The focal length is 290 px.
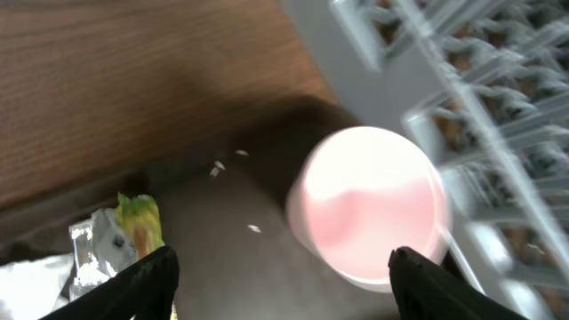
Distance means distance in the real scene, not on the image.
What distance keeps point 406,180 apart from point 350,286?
0.102 m

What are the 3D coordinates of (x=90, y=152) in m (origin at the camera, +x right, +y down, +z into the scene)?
(-0.137, -0.006, 0.200)

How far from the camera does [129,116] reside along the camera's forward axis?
21.1 cm

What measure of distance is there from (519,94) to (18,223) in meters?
0.404

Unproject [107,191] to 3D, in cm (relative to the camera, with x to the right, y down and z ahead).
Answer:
(-12.2, 2.1, 19.4)

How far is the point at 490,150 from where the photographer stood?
150 millimetres

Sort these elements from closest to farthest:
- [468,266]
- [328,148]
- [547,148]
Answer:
[328,148]
[468,266]
[547,148]

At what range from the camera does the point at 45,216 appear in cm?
18.4

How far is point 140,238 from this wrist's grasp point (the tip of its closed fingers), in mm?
94

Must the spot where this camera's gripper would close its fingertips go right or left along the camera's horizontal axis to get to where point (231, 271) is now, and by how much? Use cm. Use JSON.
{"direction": "left", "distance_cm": 3.7}

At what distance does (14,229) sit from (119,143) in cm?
8.0

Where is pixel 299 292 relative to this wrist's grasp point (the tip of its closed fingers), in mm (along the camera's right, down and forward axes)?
(10, 61, 110)

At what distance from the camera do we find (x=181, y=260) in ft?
0.638

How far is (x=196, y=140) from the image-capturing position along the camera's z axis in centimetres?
21.7

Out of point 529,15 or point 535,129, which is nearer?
point 535,129

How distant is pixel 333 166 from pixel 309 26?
0.452 feet

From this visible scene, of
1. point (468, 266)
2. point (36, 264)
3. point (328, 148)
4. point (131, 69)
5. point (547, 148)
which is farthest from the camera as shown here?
point (547, 148)

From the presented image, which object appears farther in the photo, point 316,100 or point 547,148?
point 547,148

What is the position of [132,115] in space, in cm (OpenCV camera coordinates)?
(-11.4, -3.3, 21.2)

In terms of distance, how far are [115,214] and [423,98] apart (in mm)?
181

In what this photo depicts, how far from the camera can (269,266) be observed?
0.205m

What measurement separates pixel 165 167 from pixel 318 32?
0.511 feet

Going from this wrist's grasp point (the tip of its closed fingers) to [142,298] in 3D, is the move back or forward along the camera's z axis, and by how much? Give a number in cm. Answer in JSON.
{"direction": "back", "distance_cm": 2.2}

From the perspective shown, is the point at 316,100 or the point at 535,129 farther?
the point at 535,129

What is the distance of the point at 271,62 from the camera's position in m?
0.245

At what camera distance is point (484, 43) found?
270mm

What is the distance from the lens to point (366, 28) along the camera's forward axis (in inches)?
7.61
